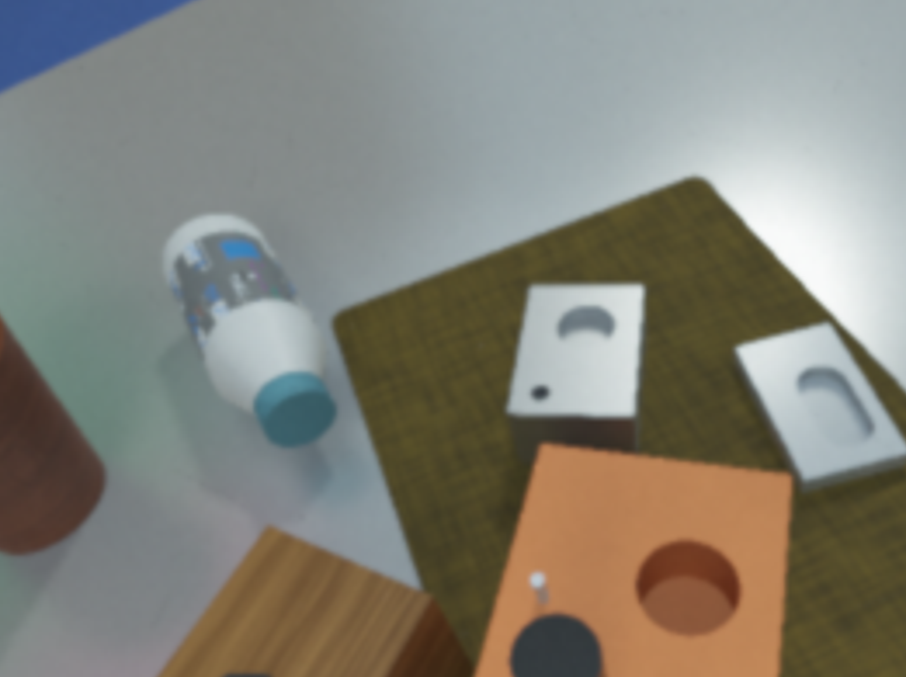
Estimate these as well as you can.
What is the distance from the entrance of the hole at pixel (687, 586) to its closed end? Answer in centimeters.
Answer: Roughly 3cm
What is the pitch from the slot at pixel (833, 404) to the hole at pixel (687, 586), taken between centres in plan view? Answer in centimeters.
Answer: Roughly 10cm
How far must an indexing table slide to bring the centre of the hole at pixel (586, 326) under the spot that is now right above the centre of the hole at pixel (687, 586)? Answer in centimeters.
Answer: Roughly 11cm
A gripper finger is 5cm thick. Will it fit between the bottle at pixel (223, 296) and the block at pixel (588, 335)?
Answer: Yes
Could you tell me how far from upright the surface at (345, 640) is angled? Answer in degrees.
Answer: Roughly 90 deg
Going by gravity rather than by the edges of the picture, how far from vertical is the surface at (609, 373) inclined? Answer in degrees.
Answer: Roughly 90 deg
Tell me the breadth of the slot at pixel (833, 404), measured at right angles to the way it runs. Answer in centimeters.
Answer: Roughly 2cm
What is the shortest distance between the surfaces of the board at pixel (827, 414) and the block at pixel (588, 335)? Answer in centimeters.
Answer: Roughly 4cm
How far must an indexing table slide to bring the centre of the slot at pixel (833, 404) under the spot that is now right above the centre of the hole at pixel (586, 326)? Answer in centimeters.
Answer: Roughly 10cm
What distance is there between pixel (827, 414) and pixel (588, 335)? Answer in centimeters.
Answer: Roughly 10cm
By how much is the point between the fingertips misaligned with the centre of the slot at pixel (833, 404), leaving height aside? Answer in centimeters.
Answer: Roughly 17cm
